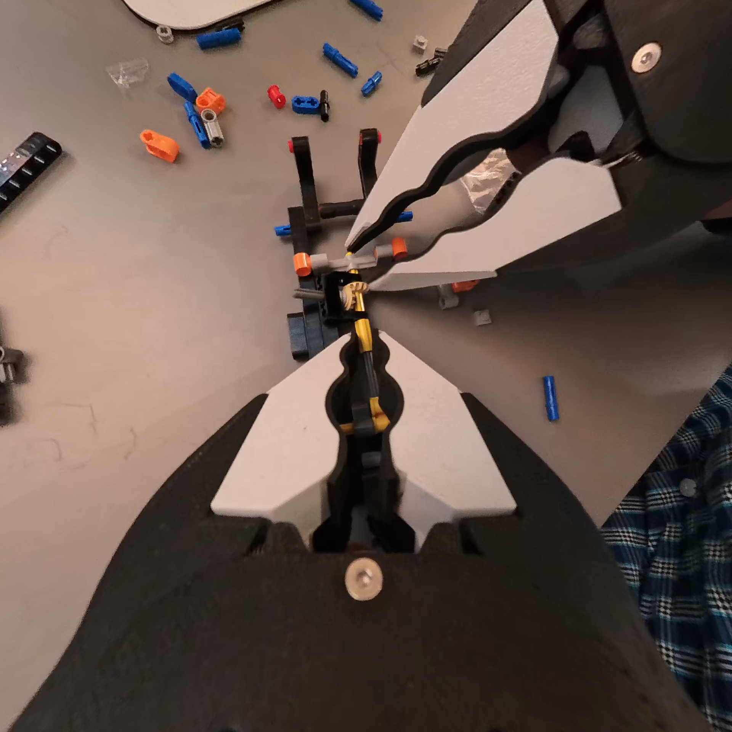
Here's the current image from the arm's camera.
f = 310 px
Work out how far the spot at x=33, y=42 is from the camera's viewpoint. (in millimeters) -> 159 millimeters, roughly.
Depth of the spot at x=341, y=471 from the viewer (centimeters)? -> Approximately 7.2 centimeters.
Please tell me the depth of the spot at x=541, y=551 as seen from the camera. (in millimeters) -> About 56 millimeters from the camera.
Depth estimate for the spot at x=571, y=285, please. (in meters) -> I'd say 0.188 meters.
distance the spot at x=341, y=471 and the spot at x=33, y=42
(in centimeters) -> Somewhere around 26.9 centimeters.
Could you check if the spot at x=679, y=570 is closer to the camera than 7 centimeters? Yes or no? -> No
